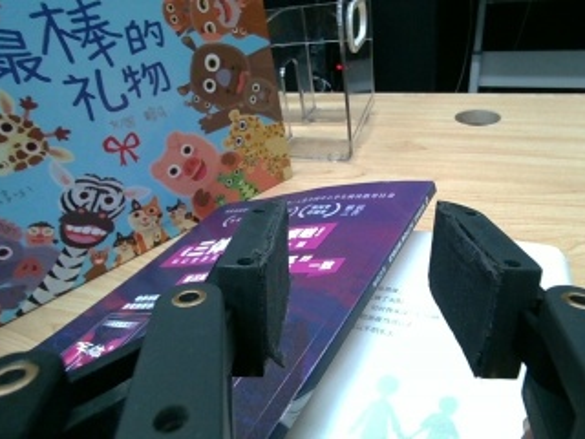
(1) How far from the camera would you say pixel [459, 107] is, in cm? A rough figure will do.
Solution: 47
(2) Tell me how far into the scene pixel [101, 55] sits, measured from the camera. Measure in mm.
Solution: 250
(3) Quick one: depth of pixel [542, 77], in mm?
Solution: 1572
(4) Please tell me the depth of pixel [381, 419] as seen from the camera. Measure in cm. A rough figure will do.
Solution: 14
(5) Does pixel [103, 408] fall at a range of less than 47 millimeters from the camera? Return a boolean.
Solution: false
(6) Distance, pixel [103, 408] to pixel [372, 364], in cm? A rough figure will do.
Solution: 11
